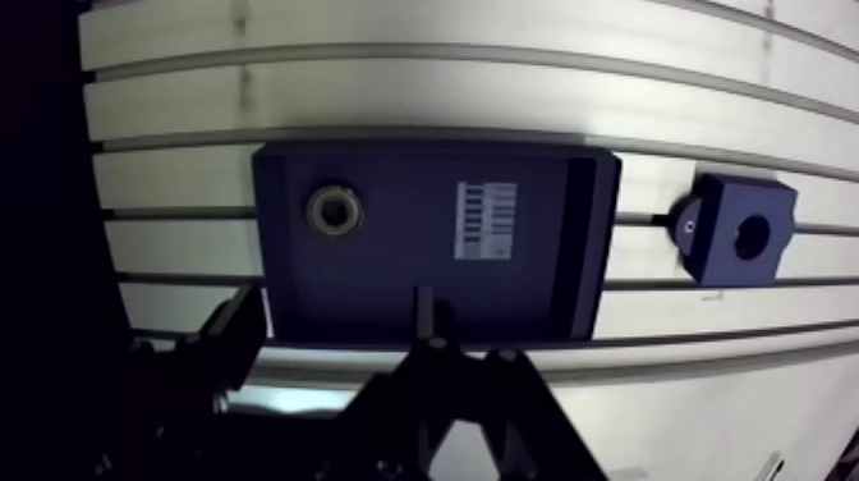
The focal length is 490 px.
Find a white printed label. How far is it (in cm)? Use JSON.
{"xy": [485, 200], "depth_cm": 29.4}
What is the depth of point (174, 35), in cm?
25.2
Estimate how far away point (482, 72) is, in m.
0.270
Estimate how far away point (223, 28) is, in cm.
25.3
